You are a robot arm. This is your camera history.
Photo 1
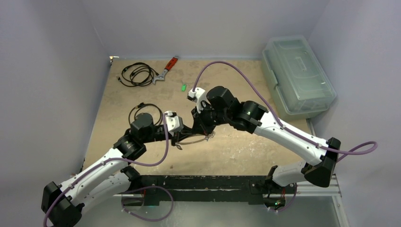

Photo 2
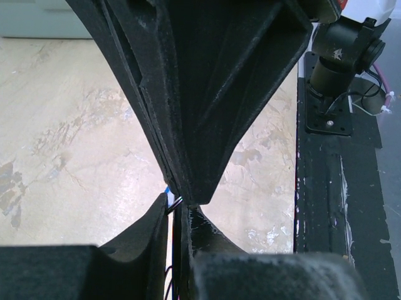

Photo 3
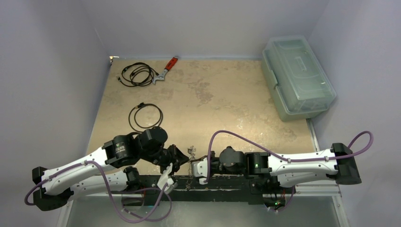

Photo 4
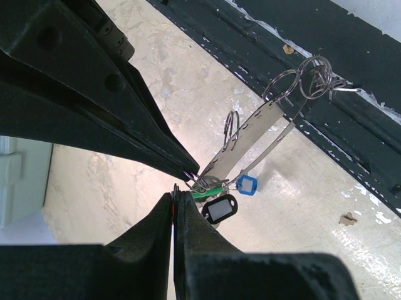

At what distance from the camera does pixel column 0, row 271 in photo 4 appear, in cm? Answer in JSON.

{"estimate_cm": 3}

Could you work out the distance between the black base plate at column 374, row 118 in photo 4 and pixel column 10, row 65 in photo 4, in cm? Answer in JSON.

{"estimate_cm": 27}

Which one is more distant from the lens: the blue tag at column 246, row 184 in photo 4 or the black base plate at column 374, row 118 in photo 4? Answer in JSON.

{"estimate": "blue tag"}

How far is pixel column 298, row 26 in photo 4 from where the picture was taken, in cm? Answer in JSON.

{"estimate_cm": 27}

